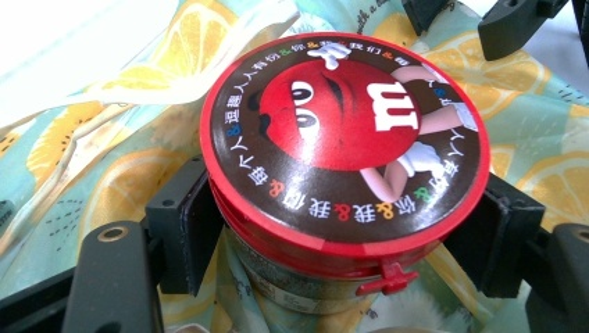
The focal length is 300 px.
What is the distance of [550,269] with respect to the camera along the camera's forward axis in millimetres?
63

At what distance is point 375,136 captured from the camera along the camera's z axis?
67 millimetres

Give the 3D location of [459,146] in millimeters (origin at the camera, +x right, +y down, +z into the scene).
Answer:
(37, -5, 67)

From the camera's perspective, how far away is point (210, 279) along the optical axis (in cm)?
9.6

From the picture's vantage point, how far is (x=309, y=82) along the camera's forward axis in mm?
74

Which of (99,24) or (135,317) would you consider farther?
(99,24)

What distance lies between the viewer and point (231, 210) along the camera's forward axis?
61 mm

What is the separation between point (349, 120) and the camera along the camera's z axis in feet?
0.22

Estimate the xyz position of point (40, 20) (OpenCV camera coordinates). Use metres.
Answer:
(-0.159, -0.092, 0.187)

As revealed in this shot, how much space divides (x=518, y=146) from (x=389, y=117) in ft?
0.29

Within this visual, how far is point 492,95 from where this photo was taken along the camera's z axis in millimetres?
127

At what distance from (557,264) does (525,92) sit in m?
0.09

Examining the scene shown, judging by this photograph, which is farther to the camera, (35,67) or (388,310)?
(35,67)

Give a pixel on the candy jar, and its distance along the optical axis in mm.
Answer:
[343,167], 62 mm

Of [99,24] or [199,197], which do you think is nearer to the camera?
[199,197]

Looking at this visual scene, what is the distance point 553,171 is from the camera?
113 millimetres

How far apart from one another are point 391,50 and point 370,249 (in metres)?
0.06

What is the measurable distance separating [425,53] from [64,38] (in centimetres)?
20.7
